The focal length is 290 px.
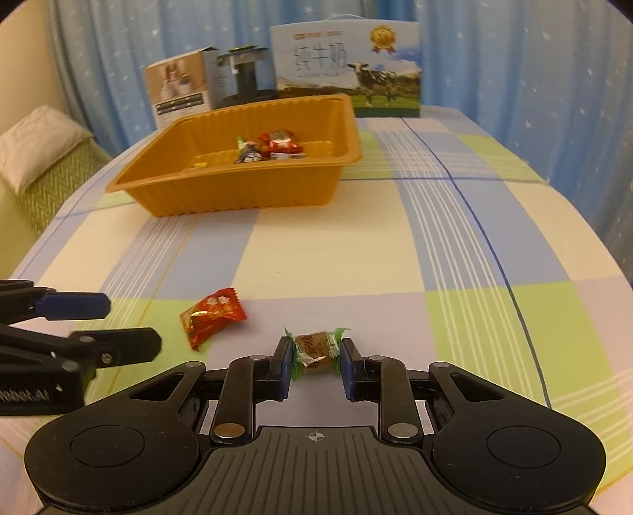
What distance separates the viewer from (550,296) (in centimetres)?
18.6

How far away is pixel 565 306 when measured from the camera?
0.575 feet

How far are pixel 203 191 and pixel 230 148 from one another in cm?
17.9

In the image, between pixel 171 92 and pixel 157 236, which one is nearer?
pixel 157 236

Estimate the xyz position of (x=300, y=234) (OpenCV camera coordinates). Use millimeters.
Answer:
(-13, -36, 266)

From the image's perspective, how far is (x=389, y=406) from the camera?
0.067 m

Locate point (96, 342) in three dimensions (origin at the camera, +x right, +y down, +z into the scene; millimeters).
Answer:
(-99, 31, 104)

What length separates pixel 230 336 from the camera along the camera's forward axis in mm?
194

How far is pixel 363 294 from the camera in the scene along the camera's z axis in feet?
0.691

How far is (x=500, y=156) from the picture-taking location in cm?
36.2

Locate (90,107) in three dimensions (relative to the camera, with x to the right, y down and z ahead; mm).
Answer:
(-1085, -802, 946)

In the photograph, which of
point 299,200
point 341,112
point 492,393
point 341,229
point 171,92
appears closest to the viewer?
point 492,393

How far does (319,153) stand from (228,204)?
0.153 metres

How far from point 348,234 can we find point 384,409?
0.676 ft

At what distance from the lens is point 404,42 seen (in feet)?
1.313

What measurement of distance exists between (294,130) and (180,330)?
32.2 cm

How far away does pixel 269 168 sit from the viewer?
236mm

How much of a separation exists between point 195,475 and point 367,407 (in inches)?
4.95

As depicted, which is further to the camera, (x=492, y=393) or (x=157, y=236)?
(x=157, y=236)

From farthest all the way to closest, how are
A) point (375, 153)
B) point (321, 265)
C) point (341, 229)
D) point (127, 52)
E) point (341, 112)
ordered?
point (127, 52)
point (375, 153)
point (341, 112)
point (341, 229)
point (321, 265)

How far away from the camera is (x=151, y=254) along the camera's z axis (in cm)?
26.8

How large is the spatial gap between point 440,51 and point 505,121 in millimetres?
247

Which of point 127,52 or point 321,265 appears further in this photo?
point 127,52
